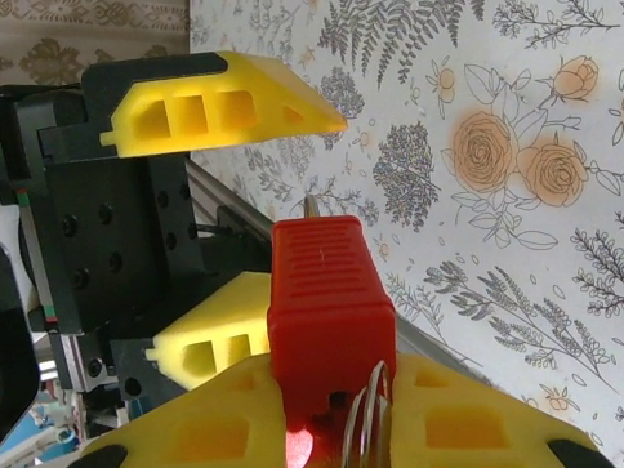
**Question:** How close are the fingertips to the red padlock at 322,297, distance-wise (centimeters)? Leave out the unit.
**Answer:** 2.2

